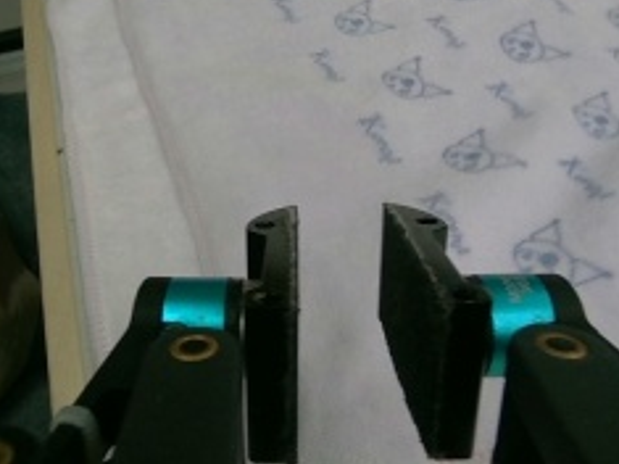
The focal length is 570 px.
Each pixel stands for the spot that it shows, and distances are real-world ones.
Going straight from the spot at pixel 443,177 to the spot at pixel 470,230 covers 26 mm.
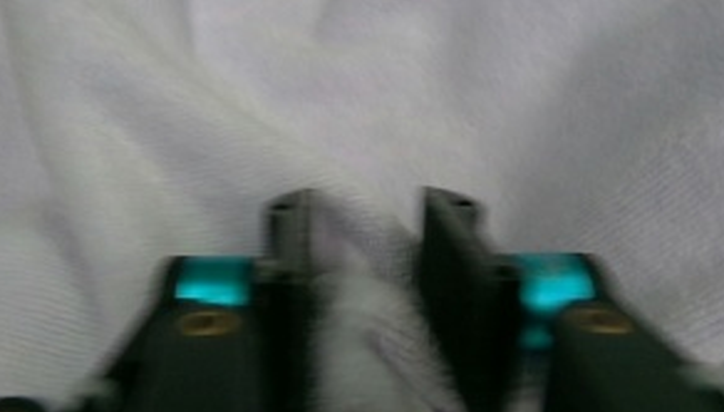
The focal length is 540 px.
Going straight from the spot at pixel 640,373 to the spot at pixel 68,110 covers 143 mm.
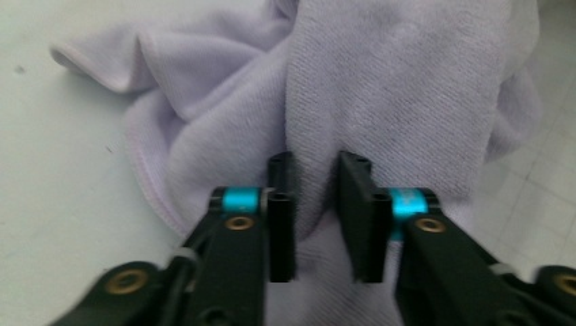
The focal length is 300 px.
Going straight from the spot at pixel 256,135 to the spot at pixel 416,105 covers 62 mm.
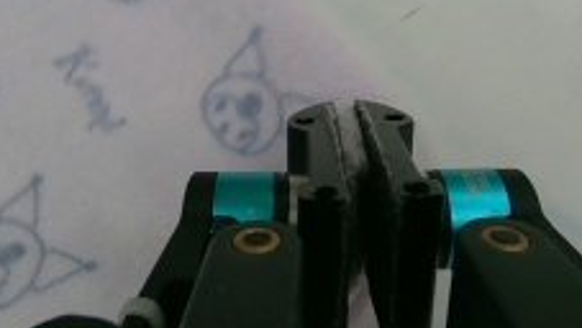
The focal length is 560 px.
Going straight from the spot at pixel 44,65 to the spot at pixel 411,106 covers 89 mm.
